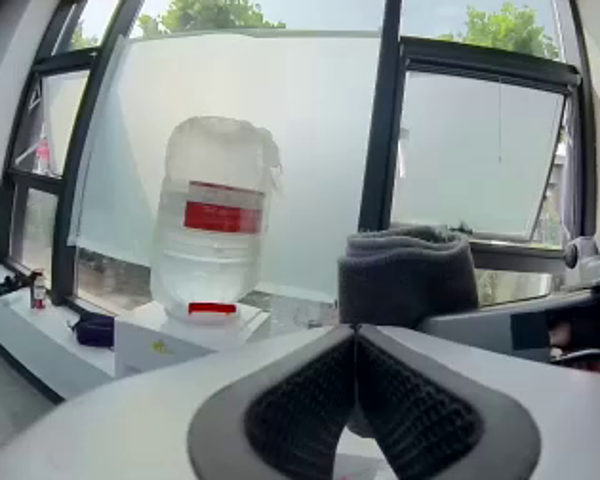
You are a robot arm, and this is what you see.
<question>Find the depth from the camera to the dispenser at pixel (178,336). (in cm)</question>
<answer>About 61.0 cm.</answer>
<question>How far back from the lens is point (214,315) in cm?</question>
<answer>I'd estimate 69.1 cm.</answer>
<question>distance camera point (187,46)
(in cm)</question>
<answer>It's roughly 134.5 cm from the lens.</answer>
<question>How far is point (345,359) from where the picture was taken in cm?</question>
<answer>10.6 cm, roughly.</answer>
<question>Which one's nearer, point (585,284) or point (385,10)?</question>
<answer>Point (585,284) is closest.</answer>
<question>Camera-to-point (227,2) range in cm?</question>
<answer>Maybe 127.6 cm.</answer>
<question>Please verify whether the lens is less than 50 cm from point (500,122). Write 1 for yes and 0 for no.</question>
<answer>0</answer>
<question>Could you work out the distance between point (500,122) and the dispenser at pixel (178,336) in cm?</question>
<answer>Roughly 135.2 cm.</answer>
